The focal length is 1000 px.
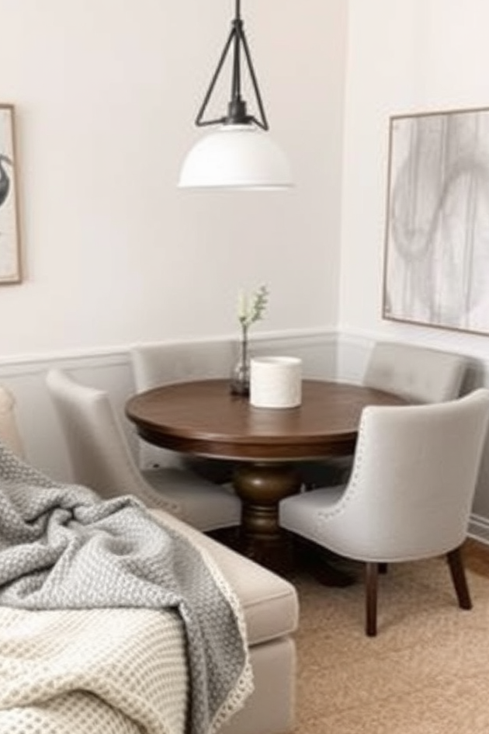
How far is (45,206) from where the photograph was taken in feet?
13.0

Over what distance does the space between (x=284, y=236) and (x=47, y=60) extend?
1.31 metres

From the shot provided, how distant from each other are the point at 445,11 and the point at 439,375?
1.46 m

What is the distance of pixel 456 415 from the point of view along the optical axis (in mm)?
3128

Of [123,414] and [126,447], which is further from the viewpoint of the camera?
[123,414]

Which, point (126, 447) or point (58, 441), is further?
point (58, 441)

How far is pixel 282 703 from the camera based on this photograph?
8.41 feet

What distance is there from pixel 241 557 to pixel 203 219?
1971 mm

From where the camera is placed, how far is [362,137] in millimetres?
4575

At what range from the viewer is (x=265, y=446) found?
10.4 ft

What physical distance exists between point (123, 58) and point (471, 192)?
1472 mm

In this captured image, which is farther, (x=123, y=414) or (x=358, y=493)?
(x=123, y=414)

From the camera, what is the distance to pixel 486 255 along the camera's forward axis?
3.95 metres

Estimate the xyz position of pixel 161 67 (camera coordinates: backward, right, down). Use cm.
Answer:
(-413, -34, -122)

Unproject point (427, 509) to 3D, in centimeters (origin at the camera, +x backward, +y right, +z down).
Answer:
(-321, 58, 45)

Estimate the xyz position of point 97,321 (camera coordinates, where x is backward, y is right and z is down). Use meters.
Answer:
(-4.14, -0.61, -0.19)

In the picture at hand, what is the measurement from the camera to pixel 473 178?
3.98 m

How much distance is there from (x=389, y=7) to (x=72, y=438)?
7.73ft

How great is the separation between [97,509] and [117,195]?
1759 millimetres

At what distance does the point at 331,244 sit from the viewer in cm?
473

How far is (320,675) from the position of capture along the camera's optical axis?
3.00m
